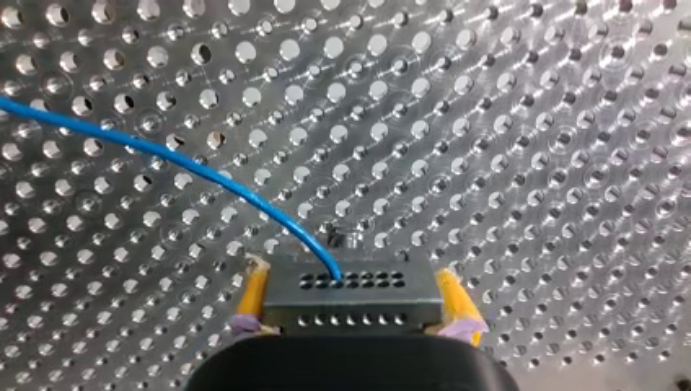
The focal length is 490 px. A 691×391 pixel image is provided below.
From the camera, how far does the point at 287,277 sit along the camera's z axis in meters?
0.12

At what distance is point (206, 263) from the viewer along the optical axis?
0.882 feet

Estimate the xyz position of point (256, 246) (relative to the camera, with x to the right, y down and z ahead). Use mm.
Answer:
(-49, 20, 265)

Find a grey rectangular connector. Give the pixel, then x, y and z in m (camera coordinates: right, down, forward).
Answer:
(359, 313), at (0.003, 0.024, 0.113)

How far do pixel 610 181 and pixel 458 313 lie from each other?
0.18 metres

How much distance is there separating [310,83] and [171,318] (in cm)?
15.7

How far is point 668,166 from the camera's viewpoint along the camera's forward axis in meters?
0.25

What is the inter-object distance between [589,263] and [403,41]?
159 millimetres

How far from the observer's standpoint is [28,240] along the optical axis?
0.857 ft

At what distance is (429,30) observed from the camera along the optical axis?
0.22m

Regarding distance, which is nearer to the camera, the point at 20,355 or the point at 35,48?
the point at 35,48

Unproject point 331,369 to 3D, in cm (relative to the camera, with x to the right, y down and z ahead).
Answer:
(-0.2, 2.5, 7.7)

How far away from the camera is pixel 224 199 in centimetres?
25.4

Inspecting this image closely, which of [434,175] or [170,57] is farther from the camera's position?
[434,175]

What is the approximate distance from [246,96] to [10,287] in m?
0.17

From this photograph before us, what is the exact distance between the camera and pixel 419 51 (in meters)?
0.23

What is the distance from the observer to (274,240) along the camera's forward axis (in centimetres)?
26.3

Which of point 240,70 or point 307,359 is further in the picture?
point 240,70
